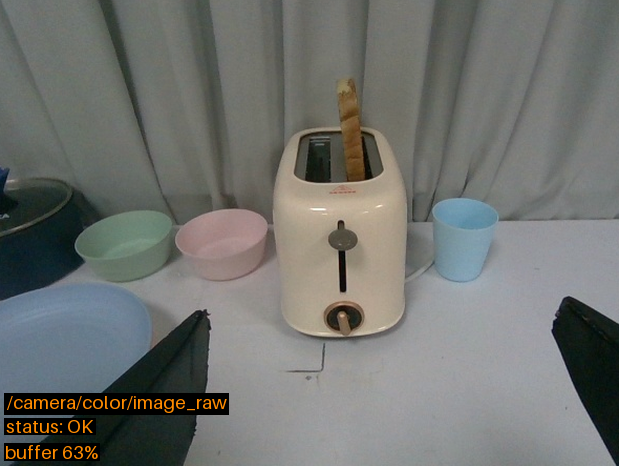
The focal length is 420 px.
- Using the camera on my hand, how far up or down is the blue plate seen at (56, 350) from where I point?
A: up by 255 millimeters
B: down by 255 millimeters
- B
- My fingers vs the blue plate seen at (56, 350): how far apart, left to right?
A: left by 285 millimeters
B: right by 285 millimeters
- A
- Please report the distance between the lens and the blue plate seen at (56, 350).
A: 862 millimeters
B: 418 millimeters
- B
